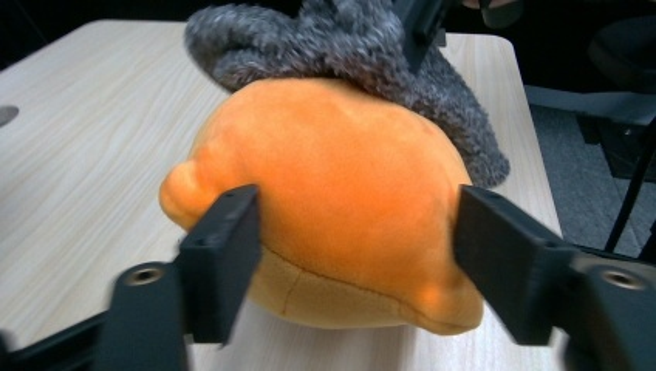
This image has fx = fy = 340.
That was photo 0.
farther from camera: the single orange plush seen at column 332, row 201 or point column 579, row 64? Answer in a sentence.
In terms of distance to the camera, between the single orange plush seen at column 332, row 201 and point column 579, row 64 the larger belongs to point column 579, row 64.
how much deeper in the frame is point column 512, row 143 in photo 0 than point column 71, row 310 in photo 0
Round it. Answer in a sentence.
Point column 512, row 143 in photo 0 is more remote from the camera than point column 71, row 310 in photo 0 by 3 in.
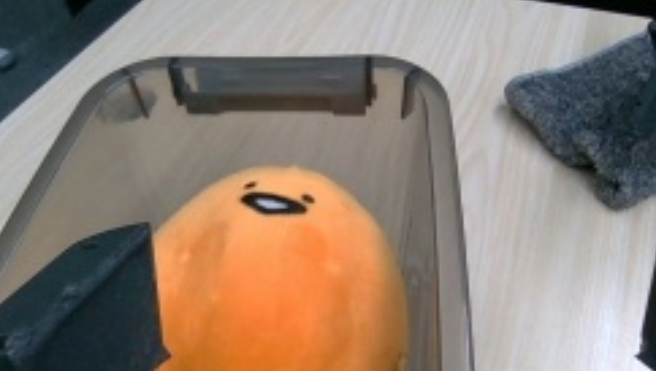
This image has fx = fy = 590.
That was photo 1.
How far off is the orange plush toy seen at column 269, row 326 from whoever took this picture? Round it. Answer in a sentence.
Along the camera's viewing axis, the orange plush toy seen at column 269, row 326 is 8 in out.
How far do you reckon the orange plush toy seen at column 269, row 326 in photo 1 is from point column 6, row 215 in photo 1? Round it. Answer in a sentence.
Measured point to point, the orange plush toy seen at column 269, row 326 in photo 1 and point column 6, row 215 in photo 1 are 11 in apart.
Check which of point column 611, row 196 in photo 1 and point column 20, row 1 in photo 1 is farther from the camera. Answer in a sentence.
Ranking point column 611, row 196 in photo 1 and point column 20, row 1 in photo 1 by depth, the farther comes out as point column 20, row 1 in photo 1.
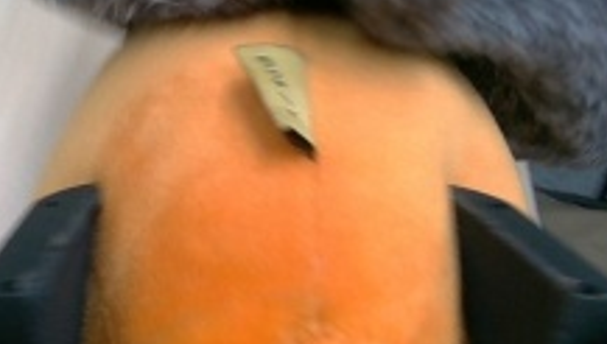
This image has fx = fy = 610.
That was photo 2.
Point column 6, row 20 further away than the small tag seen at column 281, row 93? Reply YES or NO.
YES
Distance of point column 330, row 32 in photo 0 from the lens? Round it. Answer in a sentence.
The picture puts point column 330, row 32 in photo 0 at a depth of 5 in.
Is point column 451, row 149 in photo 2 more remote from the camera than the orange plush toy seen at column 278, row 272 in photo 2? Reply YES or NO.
YES
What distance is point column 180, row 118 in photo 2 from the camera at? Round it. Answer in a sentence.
From where the picture was taken, point column 180, row 118 in photo 2 is about 4 in away.
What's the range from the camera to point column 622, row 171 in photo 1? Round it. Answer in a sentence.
The depth of point column 622, row 171 in photo 1 is 14 in.
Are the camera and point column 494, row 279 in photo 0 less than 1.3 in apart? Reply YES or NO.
NO
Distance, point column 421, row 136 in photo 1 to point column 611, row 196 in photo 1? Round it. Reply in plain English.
Straight-line distance, point column 421, row 136 in photo 1 to point column 611, row 196 in photo 1: 7 in.
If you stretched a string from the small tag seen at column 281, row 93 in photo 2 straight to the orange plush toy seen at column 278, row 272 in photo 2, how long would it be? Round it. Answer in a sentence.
In the real scene, the small tag seen at column 281, row 93 in photo 2 and the orange plush toy seen at column 278, row 272 in photo 2 are separated by 1 in, point to point.
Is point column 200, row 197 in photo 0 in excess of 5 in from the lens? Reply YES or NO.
NO
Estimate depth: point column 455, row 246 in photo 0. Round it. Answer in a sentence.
Seen from the camera, point column 455, row 246 in photo 0 lies at a depth of 4 in.
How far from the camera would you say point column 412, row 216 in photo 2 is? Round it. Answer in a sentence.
The depth of point column 412, row 216 in photo 2 is 4 in.
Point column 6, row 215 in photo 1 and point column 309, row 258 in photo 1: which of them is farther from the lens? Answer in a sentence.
Seen from the camera, of point column 6, row 215 in photo 1 and point column 309, row 258 in photo 1 the further one is point column 6, row 215 in photo 1.
